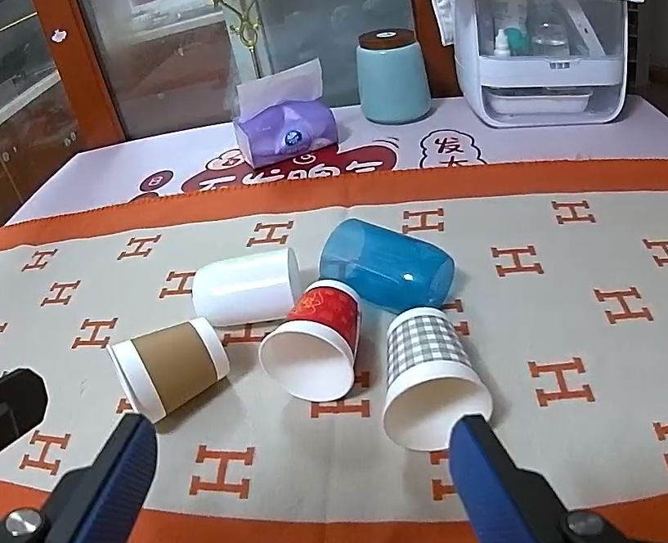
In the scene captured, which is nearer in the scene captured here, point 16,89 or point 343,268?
point 343,268

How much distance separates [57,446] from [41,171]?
1.136 metres

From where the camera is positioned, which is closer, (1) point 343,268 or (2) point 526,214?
(1) point 343,268

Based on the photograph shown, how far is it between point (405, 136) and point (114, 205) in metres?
0.448

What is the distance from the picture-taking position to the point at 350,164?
0.675 m

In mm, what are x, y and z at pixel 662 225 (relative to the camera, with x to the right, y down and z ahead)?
(370, -54, 473)

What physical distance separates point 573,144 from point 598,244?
24.0 centimetres

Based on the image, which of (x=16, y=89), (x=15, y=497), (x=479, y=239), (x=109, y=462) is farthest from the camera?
(x=16, y=89)

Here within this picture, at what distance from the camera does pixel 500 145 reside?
25.79 inches

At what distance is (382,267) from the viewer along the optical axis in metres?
0.416

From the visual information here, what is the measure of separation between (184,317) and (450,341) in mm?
269

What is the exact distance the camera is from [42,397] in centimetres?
13.8

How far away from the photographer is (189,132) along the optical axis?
0.891 meters

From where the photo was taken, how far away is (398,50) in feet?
2.236

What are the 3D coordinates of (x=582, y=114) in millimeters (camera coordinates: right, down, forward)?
(382, -241, 671)

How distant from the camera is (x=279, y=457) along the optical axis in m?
0.343

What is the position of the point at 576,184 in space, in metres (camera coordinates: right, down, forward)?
(0.297, -0.108, 0.556)

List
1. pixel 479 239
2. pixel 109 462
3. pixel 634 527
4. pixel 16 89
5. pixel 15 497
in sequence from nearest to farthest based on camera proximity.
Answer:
pixel 109 462, pixel 634 527, pixel 15 497, pixel 479 239, pixel 16 89

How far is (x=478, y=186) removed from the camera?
22.85 inches

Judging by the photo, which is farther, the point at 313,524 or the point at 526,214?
the point at 526,214

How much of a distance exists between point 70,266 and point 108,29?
1.679 feet

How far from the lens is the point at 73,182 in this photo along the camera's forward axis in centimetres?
81.3

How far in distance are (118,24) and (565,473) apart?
38.00 inches
